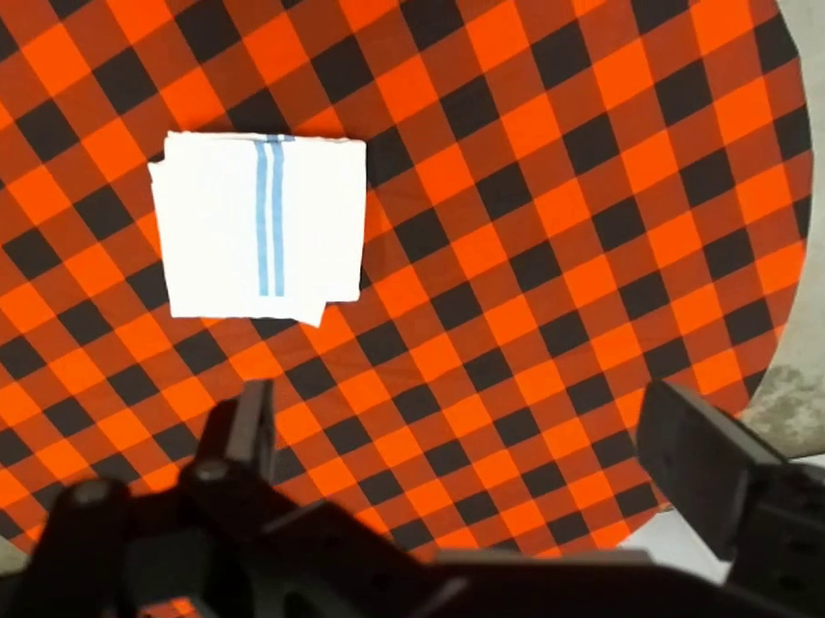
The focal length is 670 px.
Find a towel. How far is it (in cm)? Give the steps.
Position in the image: (257, 193)
Edge pixels: (157, 223), (363, 234)
Apparent span = √((363 − 157)² + (234 − 223)²) = 206 px
Actual span ≈ 18.2 cm
Depth = focal length × actual span ÷ apparent span = 670 × 18.2 ÷ 206 = 59.2 cm
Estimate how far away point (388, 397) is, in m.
0.69
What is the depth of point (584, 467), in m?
0.73
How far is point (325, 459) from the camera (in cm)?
72.2
